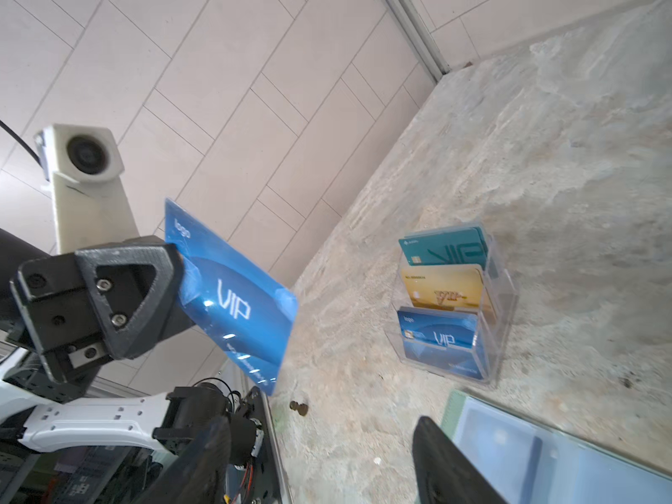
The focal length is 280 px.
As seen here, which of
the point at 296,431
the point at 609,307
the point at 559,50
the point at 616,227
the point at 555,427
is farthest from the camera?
the point at 559,50

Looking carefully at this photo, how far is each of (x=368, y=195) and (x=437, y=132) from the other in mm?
165

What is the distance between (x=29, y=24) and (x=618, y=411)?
0.853 meters

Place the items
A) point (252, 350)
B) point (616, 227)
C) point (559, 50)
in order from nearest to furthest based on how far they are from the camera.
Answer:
1. point (252, 350)
2. point (616, 227)
3. point (559, 50)

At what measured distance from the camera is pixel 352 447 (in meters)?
0.320

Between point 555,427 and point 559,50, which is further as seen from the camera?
point 559,50

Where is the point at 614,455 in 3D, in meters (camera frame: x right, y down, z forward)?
(0.176, 0.121, 0.185)

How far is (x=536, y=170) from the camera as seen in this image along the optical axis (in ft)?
1.166

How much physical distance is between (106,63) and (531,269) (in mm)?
711

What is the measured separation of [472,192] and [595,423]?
0.902 ft

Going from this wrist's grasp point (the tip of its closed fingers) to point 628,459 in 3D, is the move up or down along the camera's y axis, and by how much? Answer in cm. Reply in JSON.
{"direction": "down", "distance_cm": 6.6}

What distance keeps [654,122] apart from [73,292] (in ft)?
1.608

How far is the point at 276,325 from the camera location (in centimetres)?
12.8

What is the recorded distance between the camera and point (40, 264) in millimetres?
146

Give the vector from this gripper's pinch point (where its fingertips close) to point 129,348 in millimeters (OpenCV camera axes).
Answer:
(-113, -4, 64)

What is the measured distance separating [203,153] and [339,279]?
14.71 inches

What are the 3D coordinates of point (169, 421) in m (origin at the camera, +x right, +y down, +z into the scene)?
(-0.224, 0.212, 0.351)

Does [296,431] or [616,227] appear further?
[296,431]

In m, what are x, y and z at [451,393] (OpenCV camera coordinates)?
(0.109, 0.127, 0.270)

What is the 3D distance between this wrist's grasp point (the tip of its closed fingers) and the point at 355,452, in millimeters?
276

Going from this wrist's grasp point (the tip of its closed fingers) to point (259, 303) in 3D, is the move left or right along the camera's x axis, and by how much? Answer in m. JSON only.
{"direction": "left", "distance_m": 0.028}

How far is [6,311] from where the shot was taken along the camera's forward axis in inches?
7.36

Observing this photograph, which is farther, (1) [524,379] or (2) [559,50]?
(2) [559,50]

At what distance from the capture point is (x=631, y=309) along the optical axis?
0.745ft

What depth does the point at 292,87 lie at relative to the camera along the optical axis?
0.614 meters

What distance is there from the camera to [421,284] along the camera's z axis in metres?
0.309

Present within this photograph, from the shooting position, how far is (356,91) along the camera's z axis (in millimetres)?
664
